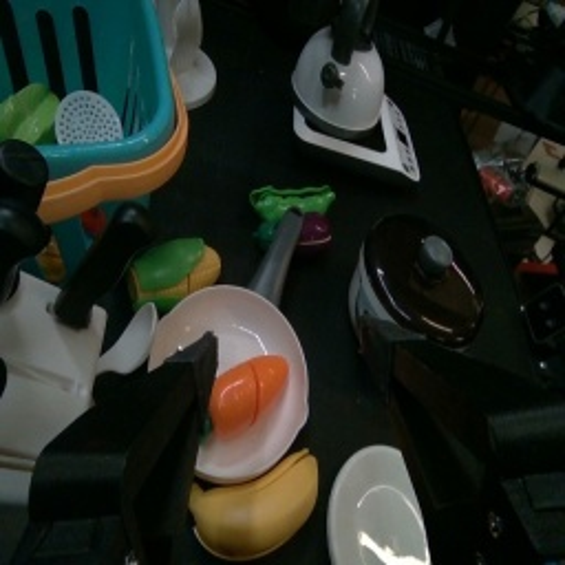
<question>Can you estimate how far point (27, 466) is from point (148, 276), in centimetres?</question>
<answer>15.5 centimetres</answer>
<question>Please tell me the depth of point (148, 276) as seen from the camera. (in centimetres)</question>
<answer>26.9 centimetres</answer>
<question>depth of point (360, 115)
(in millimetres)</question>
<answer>445 millimetres</answer>
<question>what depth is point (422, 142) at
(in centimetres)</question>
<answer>57.0 centimetres</answer>
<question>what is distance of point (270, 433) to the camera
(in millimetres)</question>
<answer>253 millimetres</answer>
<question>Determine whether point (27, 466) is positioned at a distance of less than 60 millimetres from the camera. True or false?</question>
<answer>false</answer>
